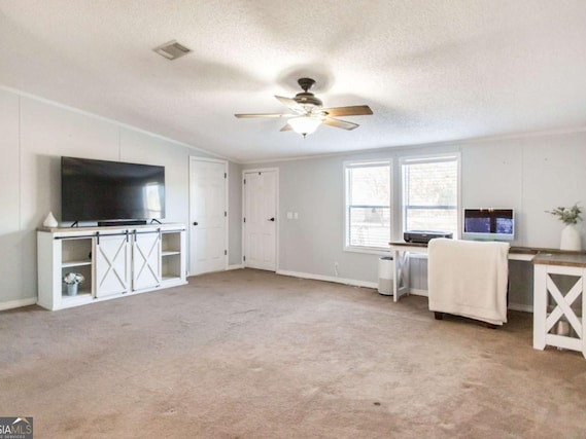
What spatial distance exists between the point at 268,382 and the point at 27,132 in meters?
4.54

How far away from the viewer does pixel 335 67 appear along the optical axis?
10.1 ft

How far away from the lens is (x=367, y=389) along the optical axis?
8.25 ft

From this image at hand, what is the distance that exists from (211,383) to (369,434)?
1187 mm

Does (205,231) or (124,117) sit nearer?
(124,117)

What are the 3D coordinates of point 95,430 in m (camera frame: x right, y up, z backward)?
(-1.14, -1.22, -2.06)

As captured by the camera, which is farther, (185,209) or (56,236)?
(185,209)

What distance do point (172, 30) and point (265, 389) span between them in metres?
2.82

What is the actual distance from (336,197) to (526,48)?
3824 millimetres

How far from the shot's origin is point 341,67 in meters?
3.07

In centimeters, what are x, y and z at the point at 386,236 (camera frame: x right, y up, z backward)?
(150, -28, -564)

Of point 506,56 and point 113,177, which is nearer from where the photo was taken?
point 506,56

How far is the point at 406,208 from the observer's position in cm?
540

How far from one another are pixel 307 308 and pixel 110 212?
3.18m

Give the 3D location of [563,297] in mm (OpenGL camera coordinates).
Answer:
(2386, -690, -3090)

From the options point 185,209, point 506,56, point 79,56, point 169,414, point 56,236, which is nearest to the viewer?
point 169,414

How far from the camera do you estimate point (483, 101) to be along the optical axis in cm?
353

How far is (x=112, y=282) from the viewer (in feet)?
16.4

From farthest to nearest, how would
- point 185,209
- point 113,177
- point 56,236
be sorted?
point 185,209 > point 113,177 > point 56,236

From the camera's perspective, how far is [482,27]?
92.8 inches

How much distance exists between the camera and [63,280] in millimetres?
4798

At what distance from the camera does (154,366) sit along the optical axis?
2.89 metres

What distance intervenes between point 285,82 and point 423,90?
1.35 metres
